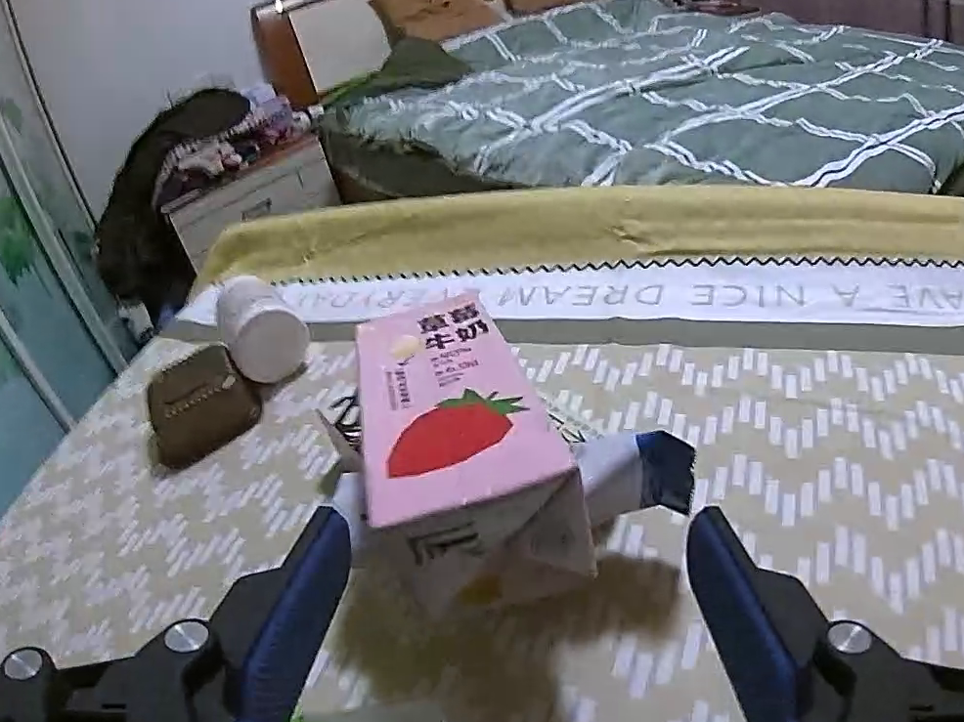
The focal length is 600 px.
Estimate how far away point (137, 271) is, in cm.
178.0
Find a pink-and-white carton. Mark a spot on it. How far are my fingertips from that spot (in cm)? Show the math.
Where the fingertips would meet: at (520, 532), depth ≈ 12.9 cm
Pink-and-white carton: at (475, 502), depth ≈ 13.2 cm
Forward = object depth - fingertip depth = 13.2 - 12.9 = 0.3 cm
Right of the fingertips ≈ -1.0 cm
Down from the fingertips ≈ -0.6 cm
Straight-line distance = sqrt(forward^2 + right^2 + down^2) = sqrt(0.3^2 + (-1.0)^2 + (-0.6)^2) = 1.2 cm
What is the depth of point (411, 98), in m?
1.70
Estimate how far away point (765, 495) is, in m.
0.22
